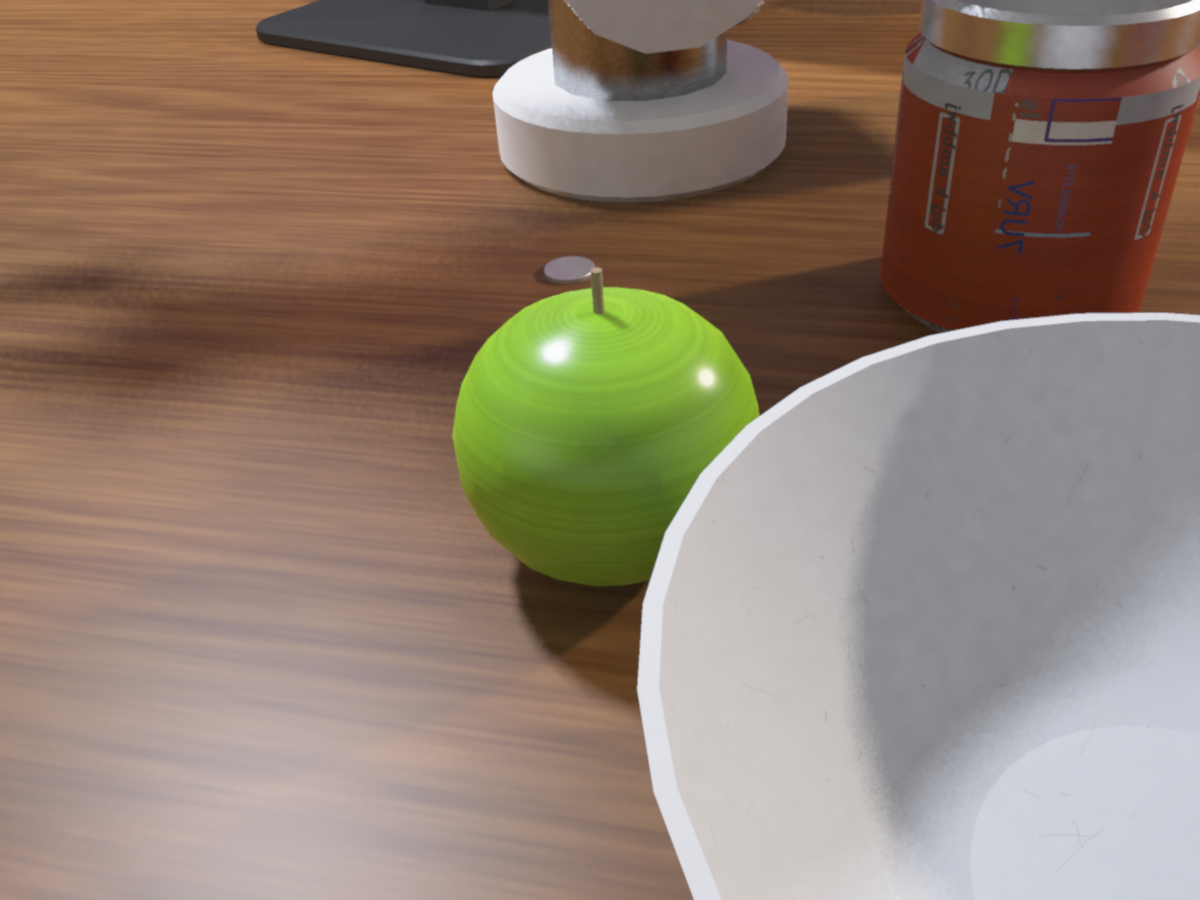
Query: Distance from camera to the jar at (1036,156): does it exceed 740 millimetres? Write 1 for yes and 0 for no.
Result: 0
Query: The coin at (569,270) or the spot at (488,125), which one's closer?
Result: The coin at (569,270).
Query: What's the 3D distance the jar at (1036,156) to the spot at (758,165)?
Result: Roughly 174 millimetres.
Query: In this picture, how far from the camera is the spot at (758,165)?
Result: Roughly 455 millimetres.
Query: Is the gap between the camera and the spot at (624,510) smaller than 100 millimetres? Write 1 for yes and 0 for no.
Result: 0
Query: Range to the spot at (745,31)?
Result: Roughly 645 millimetres.
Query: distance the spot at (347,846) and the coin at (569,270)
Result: Roughly 241 millimetres.
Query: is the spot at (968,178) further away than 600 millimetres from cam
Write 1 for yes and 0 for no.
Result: 0
